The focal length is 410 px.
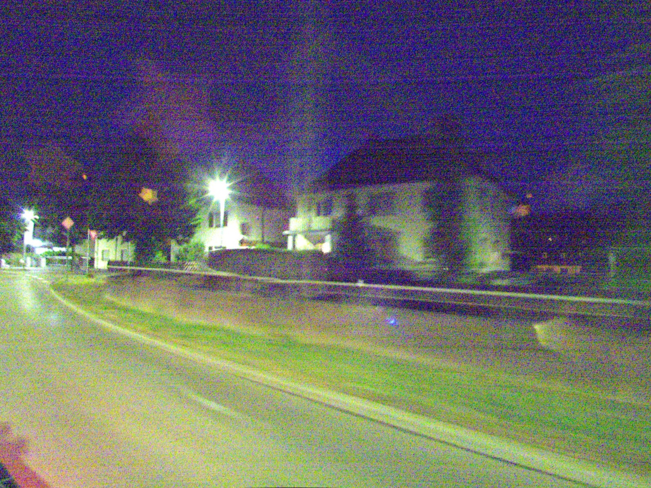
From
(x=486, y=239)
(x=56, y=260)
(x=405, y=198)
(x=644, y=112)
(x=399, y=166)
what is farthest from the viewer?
(x=56, y=260)

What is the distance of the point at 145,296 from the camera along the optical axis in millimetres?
9296

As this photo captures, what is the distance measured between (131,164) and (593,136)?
1880 centimetres

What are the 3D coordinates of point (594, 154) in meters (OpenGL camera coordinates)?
(2.96, 0.96, -4.73)

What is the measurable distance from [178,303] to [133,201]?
14105 mm

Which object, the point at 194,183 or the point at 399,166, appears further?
the point at 399,166

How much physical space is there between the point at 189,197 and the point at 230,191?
1583cm

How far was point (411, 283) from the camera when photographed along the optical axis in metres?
13.9

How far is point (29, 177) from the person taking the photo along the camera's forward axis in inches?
1283

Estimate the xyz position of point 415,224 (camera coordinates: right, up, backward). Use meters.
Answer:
(5.29, 1.14, -24.45)

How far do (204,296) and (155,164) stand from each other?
1588cm

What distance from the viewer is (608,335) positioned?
11308 mm

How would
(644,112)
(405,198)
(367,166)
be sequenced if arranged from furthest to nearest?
(367,166)
(405,198)
(644,112)

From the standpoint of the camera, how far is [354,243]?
930 inches

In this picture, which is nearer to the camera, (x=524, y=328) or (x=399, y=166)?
(x=524, y=328)

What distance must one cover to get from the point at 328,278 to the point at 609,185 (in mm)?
10294

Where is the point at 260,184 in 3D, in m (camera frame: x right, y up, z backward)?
(-6.13, 5.41, -37.53)

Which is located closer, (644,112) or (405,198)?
(644,112)

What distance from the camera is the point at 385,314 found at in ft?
46.7

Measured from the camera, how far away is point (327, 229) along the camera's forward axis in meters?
26.0

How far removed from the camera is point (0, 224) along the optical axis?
1454 inches

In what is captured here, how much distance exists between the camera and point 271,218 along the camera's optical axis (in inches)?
1442

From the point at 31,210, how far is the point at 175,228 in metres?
20.6
